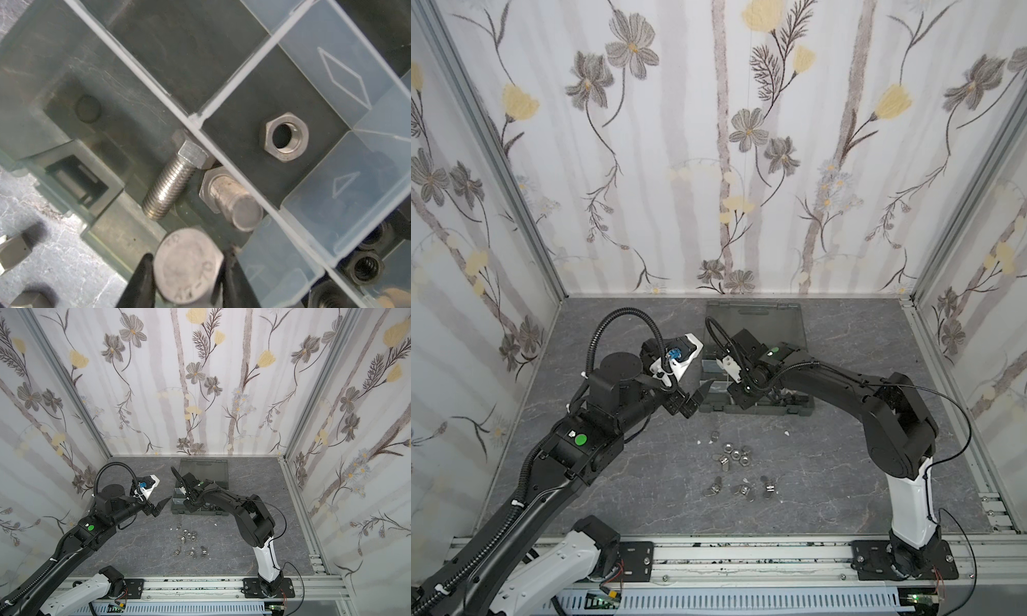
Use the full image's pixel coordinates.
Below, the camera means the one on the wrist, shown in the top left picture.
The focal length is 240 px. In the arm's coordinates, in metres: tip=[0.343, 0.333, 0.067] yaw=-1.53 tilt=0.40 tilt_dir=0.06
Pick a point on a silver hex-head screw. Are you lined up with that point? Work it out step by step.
Silver hex-head screw: at (188, 279)
Where the gripper would land: (184, 268)
Offset right in the image ≈ 0.001 m
Offset up in the image ≈ 0.007 m (as if seen from straight overhead; perspective puts the point's pixel below the landing spot)
Image right, in the arm's axes = (cos(yaw), sin(yaw)) = (cos(-1.53), sin(-1.53)) = (0.041, -0.999)
Image up, in the arm's axes = (-sin(yaw), cos(yaw)) = (0.999, 0.041)
Move = offset right * image right + offset up * image up = 0.001 * (0.041, -0.999) + 0.007 * (0.999, 0.041) = (0.007, -0.001) m
Target = tip + move = (0.343, 0.333) + (0.007, -0.001) = (0.350, 0.332) m
Length of the move = sqrt(0.007^2 + (-0.001)^2) = 0.007 m
Lined up (within 0.02 m)? 0.007 < 0.02, so yes
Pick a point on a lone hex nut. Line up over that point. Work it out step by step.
Lone hex nut: at (284, 140)
Where the gripper would land: (184, 268)
Offset right in the image ≈ 0.058 m
Offset up in the image ≈ 0.044 m
Image right, in the arm's axes = (cos(yaw), sin(yaw)) = (cos(-1.53), sin(-1.53)) = (0.041, -0.999)
Image up, in the arm's axes = (-sin(yaw), cos(yaw)) = (0.999, 0.041)
Move = offset right * image right + offset up * image up = 0.058 * (0.041, -0.999) + 0.044 * (0.999, 0.041) = (0.046, -0.056) m
Target = tip + move = (0.343, 0.333) + (0.046, -0.056) = (0.389, 0.277) m
Length of the move = sqrt(0.046^2 + (-0.056)^2) = 0.072 m
Lined up before the move (within 0.02 m)? 0.072 >= 0.02, so no
